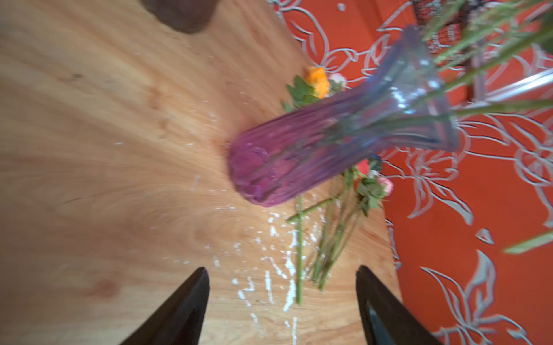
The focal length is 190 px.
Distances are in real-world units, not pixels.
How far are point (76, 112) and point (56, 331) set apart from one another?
0.476 feet

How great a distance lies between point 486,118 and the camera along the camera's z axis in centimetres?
70.1

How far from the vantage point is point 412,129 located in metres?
0.144

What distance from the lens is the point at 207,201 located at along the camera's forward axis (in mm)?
221

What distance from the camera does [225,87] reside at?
0.965 feet

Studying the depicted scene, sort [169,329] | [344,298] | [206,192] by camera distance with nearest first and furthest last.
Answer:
[169,329]
[206,192]
[344,298]

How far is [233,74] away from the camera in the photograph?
31.6 cm

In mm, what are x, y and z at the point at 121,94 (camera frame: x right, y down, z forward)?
(-154, -65, 186)

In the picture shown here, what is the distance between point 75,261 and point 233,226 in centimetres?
13.3

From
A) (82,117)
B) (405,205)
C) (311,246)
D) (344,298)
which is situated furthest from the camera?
(405,205)

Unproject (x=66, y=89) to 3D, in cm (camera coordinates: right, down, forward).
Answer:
(-17.5, -5.8, 15.8)

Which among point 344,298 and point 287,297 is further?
point 344,298

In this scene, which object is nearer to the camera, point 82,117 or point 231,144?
point 82,117

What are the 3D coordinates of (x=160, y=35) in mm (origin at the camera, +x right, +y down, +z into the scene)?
(-147, -149, 235)

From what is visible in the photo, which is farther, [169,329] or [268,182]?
[268,182]

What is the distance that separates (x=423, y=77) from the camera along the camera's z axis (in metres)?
0.122

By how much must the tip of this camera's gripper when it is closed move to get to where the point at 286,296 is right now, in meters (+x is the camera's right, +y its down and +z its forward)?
(0.008, 0.117, 0.172)

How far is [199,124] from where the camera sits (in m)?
0.241

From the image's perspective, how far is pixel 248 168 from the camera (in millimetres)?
233

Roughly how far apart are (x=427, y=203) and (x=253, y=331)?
2.537 ft

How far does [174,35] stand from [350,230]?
0.485m

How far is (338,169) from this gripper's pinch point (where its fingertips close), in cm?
12.9

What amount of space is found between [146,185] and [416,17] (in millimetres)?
723

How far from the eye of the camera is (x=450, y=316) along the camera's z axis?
0.581m

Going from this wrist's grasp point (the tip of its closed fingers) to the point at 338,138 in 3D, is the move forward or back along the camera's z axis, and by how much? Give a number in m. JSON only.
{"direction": "forward", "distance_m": 0.086}

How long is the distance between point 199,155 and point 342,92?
170 millimetres

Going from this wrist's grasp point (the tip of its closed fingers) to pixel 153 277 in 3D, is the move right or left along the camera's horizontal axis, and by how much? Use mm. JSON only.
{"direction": "left", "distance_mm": 108}
